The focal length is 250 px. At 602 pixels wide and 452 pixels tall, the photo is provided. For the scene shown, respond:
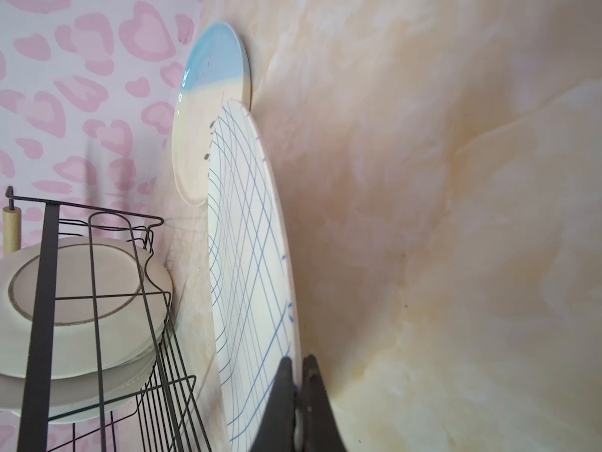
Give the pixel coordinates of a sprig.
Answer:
(207, 157)

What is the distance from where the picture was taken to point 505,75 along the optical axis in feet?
0.371

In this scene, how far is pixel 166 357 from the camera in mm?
377

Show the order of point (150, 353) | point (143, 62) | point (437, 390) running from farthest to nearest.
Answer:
point (143, 62) > point (150, 353) > point (437, 390)

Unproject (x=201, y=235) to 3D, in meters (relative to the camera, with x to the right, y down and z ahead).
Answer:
(-0.134, 0.012, 0.337)

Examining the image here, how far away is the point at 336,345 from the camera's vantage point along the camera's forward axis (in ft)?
0.549

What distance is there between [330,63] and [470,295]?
166mm

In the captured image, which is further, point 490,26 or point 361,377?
point 361,377

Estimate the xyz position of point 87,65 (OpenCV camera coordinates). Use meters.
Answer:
(-0.324, -0.228, 0.376)

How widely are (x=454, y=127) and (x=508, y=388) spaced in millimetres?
111

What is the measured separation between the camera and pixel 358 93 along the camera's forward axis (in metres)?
0.166

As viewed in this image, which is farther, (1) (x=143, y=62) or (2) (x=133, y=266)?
(1) (x=143, y=62)

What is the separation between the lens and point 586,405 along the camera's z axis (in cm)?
9.2

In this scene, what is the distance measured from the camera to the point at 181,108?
1.272 feet

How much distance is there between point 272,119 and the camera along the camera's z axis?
233 mm

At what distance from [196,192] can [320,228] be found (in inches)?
8.72

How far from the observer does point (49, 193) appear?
1.543ft

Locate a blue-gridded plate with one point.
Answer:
(248,243)

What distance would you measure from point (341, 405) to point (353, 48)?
0.220m
